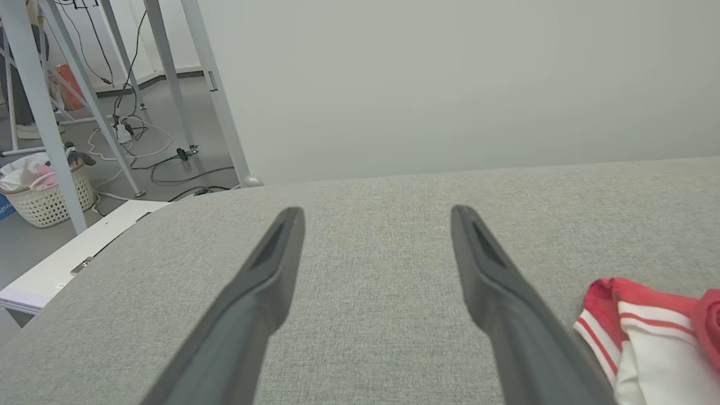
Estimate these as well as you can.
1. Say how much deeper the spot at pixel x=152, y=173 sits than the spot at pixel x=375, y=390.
Roughly 127.0cm.
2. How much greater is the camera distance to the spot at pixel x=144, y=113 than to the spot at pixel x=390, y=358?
Around 209.3cm, I think.
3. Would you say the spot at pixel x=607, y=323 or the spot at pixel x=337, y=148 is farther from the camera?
The spot at pixel x=337, y=148 is more distant.
